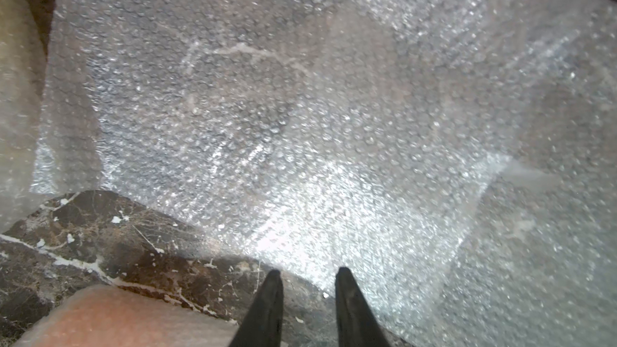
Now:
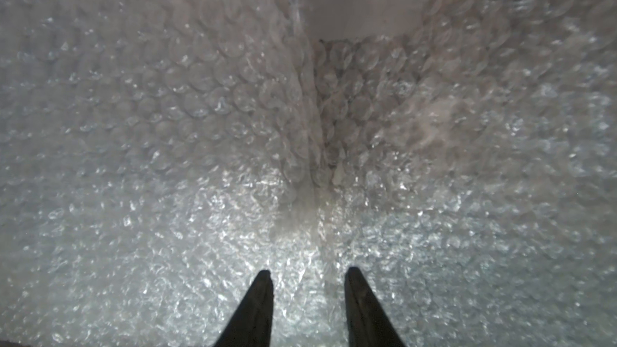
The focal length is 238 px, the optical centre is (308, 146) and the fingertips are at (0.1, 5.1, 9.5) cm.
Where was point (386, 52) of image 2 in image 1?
[515, 190]
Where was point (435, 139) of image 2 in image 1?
[517, 237]
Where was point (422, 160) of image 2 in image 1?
[508, 243]
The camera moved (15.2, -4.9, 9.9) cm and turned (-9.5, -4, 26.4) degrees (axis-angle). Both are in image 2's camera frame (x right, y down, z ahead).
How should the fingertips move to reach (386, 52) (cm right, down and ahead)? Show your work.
In image 1: (515, 190)
Lens distortion: small
With the camera's turn undone = (515, 190) rotated by (9.5, 4, -26.4) degrees = (538, 45)
Shift in x = 538 - 386 = 152 px
Pixels from centre = 538 - 308 = 230 px
Depth = (focal length * move right - pixels from centre * move ahead) / shift = (238 * 15.2 - 230 * 9.9) / 152 = (3617.6 - 2277) / 152 = 1340.6 / 152 = 8.8 cm
Right of the camera ~ 2.9 cm
Down from the camera ~ -3.3 cm
Offset = (right, down, depth) - fingertips = (2.9, -3.3, 8.8) - (0.1, 5.1, 9.5) = (2.8, -8.4, -0.7) cm
Would the fingertips close on that exact spot? no
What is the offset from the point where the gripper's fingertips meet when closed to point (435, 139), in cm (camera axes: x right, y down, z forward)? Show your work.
In image 1: (517, 237)
Lens distortion: small
With the camera's turn undone = (517, 237) rotated by (9.5, 4, -26.4) degrees = (556, 91)
Shift in x = 556 - 435 = 121 px
Pixels from centre = 556 - 308 = 248 px
Depth = (focal length * move right - pixels from centre * move ahead) / shift = (238 * 15.2 - 248 * 9.9) / 121 = (3617.6 - 2455.2) / 121 = 1162.4 / 121 = 9.6 cm
Right of the camera = (x - centre x) * depth / focal length = (435 - 308) * 9.6 / 238 = 5.1 cm
Down from the camera = (y - centre y) * depth / focal length = (139 - 146) * 9.6 / 238 = -0.3 cm
Offset = (right, down, depth) - fingertips = (5.1, -0.3, 9.6) - (0.1, 5.1, 9.5) = (5.0, -5.4, 0.1) cm
Would the fingertips close on that exact spot? no
